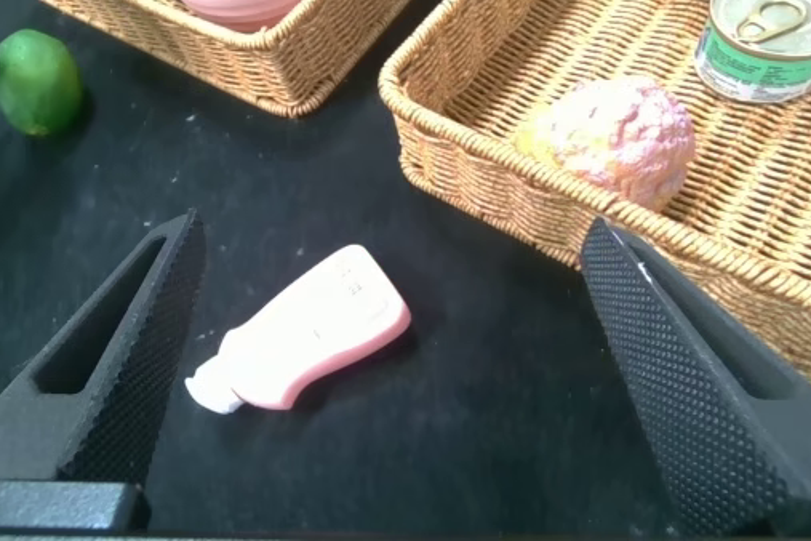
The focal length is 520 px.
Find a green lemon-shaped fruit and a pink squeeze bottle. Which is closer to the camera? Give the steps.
Green lemon-shaped fruit: at (35, 85), depth ≈ 38.3 cm
Pink squeeze bottle: at (338, 314), depth ≈ 25.5 cm
Comparison: 25.5 < 38.3
Closer: pink squeeze bottle
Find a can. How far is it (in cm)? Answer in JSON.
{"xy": [791, 10], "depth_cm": 25.1}
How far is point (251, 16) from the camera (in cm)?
32.6
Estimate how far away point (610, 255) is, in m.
0.111
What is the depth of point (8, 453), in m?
0.067
